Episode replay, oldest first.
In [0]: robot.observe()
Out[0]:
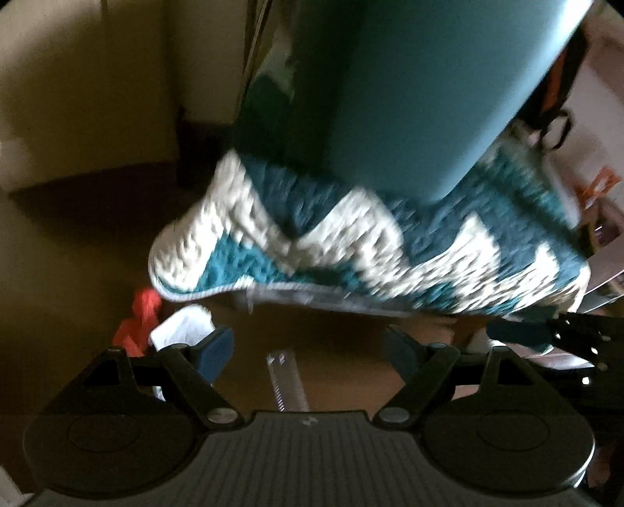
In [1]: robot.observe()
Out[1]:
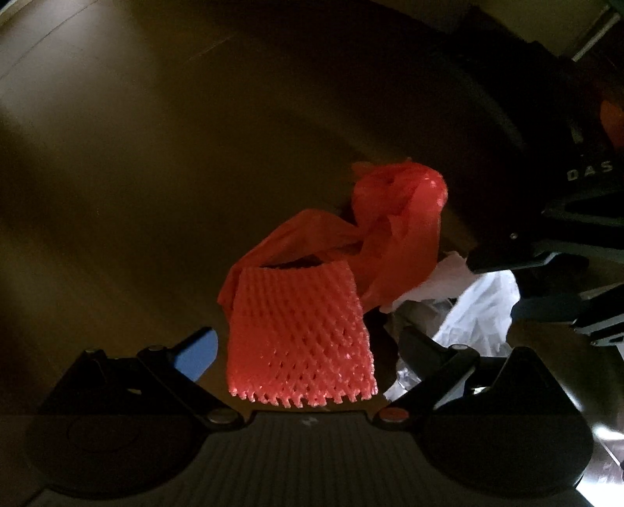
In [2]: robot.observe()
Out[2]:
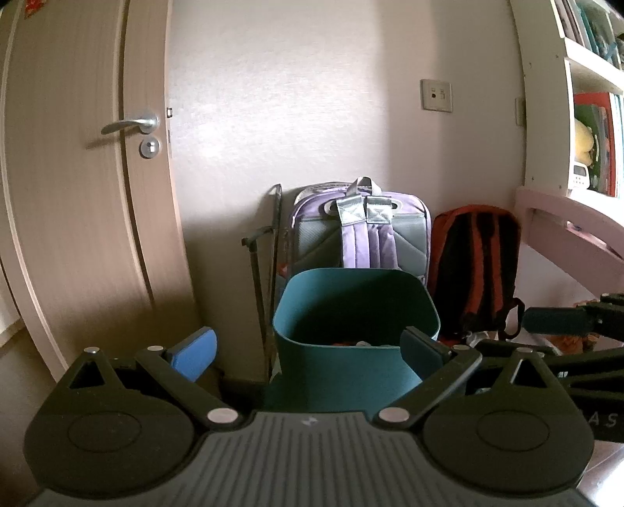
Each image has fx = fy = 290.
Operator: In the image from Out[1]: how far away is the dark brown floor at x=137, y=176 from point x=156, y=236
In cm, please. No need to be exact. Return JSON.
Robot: {"result_cm": 7}
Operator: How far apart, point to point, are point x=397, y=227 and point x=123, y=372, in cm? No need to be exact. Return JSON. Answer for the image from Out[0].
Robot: {"result_cm": 27}
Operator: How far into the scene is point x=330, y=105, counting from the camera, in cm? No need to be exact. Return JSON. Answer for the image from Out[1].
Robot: {"result_cm": 28}
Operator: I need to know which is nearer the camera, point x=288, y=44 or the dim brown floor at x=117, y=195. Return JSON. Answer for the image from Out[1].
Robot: {"result": "dim brown floor at x=117, y=195"}
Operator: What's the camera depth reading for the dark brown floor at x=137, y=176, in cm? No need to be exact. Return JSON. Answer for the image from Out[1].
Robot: {"result_cm": 24}
